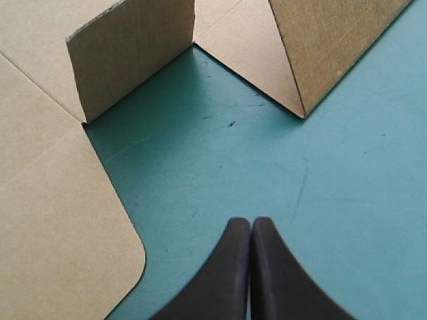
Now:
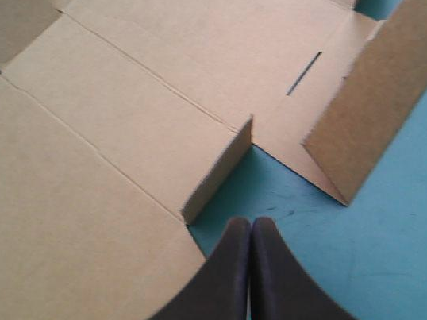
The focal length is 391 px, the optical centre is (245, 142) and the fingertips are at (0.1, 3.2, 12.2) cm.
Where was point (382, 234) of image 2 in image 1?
[344, 155]
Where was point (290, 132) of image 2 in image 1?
[243, 35]
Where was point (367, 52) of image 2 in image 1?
out of view
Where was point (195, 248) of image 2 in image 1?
[91, 153]
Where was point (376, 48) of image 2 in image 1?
out of view
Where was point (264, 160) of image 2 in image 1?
[206, 63]
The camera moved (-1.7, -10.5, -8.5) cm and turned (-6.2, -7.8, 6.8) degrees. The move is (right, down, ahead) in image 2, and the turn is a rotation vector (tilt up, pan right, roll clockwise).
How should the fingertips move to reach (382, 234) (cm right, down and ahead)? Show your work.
Same point in image 1: (344, 155)
Lens distortion: small
Corrected for the turn = (344, 155) rotated by (6.2, 7.8, -6.8) degrees = (402, 97)
Parallax in y = 97 − 234 = -137 px
Pixels from centre = 97 − 142 = -45 px
Depth = (focal length × move down − pixels from centre × move ahead) / parallax = (391 × (-10.5) − (-45) × (-8.5)) / (-137) = (-4105.5 − 382.5) / (-137) = -4488 / (-137) = 32.8 cm
Right of the camera = (x − centre x) × depth / focal length = (382 − 245) × 32.8 / 391 = 11.5 cm
Down from the camera = (y − centre y) × depth / focal length = (234 − 142) × 32.8 / 391 = 7.7 cm
Offset = (right, down, depth) − fingertips = (11.5, 7.7, 32.8) − (0.1, 3.2, 12.2) = (11.4, 4.5, 20.6) cm
Between the fingers? no
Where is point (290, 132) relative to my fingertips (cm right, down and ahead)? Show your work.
Same point in image 1: (243, 35)
Lens distortion: small
Corrected for the turn = (243, 35) rotated by (6.2, 7.8, -6.8) degrees = (281, -15)
Parallax in y = -15 − 132 = -147 px
Pixels from centre = -15 − 142 = -157 px
Depth = (focal length × move down − pixels from centre × move ahead) / parallax = (391 × (-10.5) − (-157) × (-8.5)) / (-147) = (-4105.5 − 1334.5) / (-147) = -5440 / (-147) = 37.0 cm
Right of the camera = (x − centre x) × depth / focal length = (290 − 245) × 37.0 / 391 = 4.3 cm
Down from the camera = (y − centre y) × depth / focal length = (132 − 142) × 37.0 / 391 = -0.9 cm
Offset = (right, down, depth) − fingertips = (4.3, -0.9, 37.0) − (0.1, 3.2, 12.2) = (4.2, -4.1, 24.8) cm
Between the fingers? no
